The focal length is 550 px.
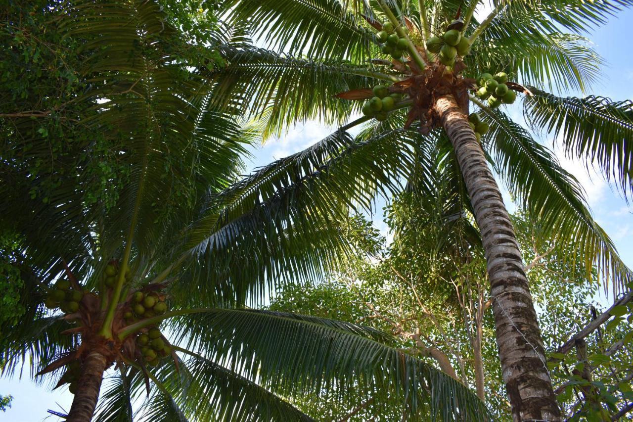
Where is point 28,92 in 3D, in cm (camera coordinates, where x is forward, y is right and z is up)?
(417, -217, 89)

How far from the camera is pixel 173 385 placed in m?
7.54

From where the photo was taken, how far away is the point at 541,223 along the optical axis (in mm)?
7406

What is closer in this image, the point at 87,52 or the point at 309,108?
the point at 87,52

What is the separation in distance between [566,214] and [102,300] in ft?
19.0

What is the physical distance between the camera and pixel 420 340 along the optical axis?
10.2 m

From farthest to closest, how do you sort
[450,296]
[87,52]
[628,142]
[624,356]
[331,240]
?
[450,296] → [331,240] → [628,142] → [87,52] → [624,356]

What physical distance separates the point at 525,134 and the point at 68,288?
6.08 meters

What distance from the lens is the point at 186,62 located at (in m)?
4.98

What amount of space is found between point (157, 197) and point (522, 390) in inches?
183

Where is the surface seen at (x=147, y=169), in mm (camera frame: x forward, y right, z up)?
(6180, -1884, 458)

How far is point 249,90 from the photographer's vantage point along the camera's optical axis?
7051 millimetres

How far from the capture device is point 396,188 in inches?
293

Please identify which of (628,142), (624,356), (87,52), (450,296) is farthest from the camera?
(450,296)

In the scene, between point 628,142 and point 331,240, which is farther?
point 331,240

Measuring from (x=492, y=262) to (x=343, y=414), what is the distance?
650 cm

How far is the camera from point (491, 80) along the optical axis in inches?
220

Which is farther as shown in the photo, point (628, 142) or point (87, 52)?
point (628, 142)

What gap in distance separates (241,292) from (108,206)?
8.11 ft

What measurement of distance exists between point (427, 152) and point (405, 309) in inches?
153

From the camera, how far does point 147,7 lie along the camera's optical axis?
501 cm

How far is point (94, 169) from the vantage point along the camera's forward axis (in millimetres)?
4691

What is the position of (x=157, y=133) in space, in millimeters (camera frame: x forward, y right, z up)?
(5684, -1636, 797)
